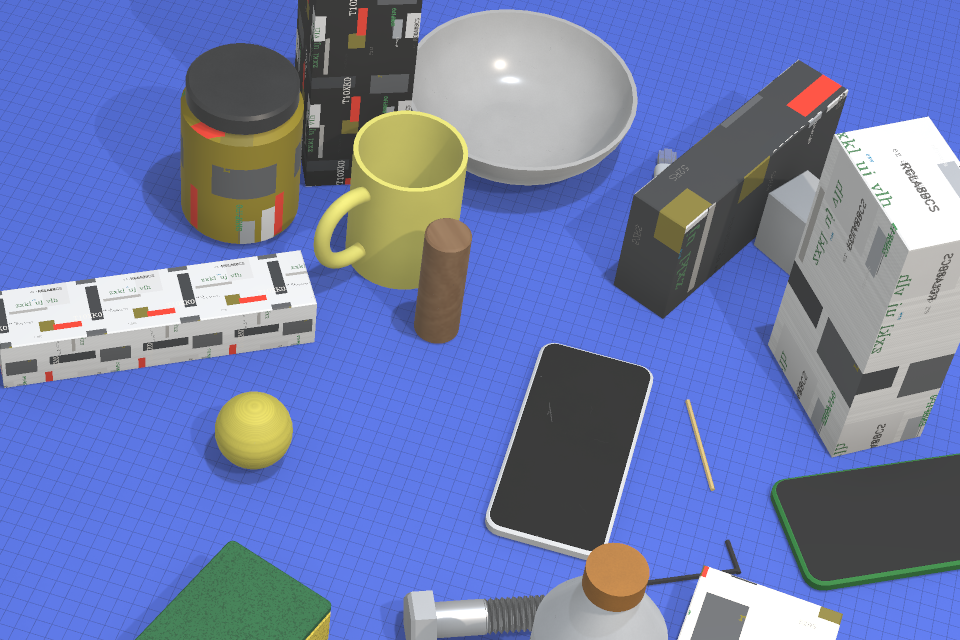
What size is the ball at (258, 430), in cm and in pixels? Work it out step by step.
Real size ≈ 4.3 cm
Edges: (215, 430), (292, 430)
Size in the image = 292 − 215 = 77 px
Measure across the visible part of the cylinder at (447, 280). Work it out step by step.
Real size ≈ 2.7 cm
Edges: (419, 277), (464, 283)
Size in the image = √((464 − 419)² + (283 − 277)²) = 45 px
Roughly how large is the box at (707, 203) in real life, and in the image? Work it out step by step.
Real size ≈ 19.6 cm
Edges: (615, 285), (841, 86)
Size in the image = √((841 − 615)² + (285 − 86)²) = 301 px
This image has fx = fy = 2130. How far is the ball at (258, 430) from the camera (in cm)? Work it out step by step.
Depth = focal length × real size ÷ size in the image = 2130 × 4.3 ÷ 77 = 118.9 cm
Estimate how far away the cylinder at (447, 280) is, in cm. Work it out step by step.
Depth = focal length × real size ÷ size in the image = 2130 × 2.7 ÷ 45 = 127.8 cm
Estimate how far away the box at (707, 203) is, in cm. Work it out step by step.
Depth = focal length × real size ÷ size in the image = 2130 × 19.6 ÷ 301 = 138.7 cm
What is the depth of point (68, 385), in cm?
125.0
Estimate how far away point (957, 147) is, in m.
1.46
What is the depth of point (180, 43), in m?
1.45
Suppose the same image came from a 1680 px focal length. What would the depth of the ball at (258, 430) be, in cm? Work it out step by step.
Depth = focal length × real size ÷ size in the image = 1680 × 4.3 ÷ 77 = 93.8 cm
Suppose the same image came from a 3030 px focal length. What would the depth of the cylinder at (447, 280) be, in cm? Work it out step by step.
Depth = focal length × real size ÷ size in the image = 3030 × 2.7 ÷ 45 = 181.8 cm
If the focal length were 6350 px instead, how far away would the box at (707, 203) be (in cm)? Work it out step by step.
Depth = focal length × real size ÷ size in the image = 6350 × 19.6 ÷ 301 = 413.5 cm
